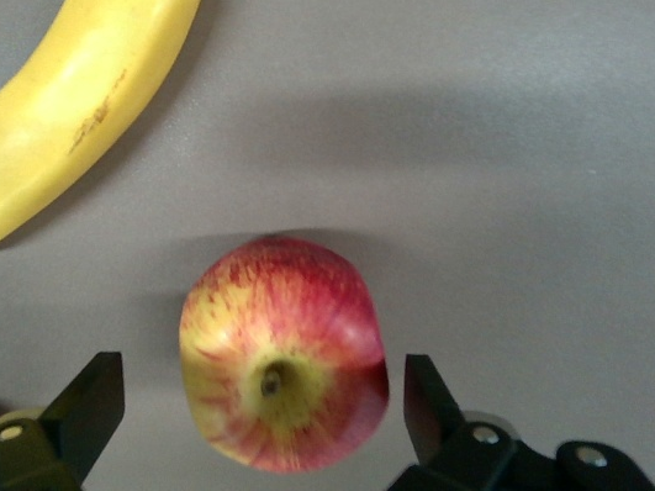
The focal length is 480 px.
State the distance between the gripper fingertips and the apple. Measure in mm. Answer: 30 millimeters
